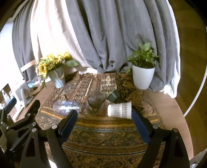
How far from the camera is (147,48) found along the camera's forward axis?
35.6 cm

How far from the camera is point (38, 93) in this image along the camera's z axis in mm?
541

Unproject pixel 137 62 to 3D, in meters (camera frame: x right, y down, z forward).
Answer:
(0.180, -0.142, 0.398)

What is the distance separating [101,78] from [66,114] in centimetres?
38.2

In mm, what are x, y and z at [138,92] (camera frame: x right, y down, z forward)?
(202, 26, 441)

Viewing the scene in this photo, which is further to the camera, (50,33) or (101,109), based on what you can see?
(50,33)

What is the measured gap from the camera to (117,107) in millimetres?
301

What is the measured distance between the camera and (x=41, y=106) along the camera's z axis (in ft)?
1.335

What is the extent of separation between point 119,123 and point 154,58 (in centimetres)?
40.8

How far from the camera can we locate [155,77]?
42.2 cm

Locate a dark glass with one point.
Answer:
(96, 100)

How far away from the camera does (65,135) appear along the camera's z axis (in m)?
0.067

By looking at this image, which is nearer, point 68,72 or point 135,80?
point 135,80

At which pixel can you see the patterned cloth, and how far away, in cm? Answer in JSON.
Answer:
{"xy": [103, 135], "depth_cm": 26.2}

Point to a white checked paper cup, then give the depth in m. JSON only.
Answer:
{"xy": [120, 110], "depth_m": 0.293}

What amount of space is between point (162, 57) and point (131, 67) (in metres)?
0.269

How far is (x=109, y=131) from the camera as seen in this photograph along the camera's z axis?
0.896 feet

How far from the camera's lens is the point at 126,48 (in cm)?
50.9

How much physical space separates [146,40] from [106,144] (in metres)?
0.542

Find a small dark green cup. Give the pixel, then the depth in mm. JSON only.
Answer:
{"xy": [114, 96], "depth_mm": 373}

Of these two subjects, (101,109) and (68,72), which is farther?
(68,72)
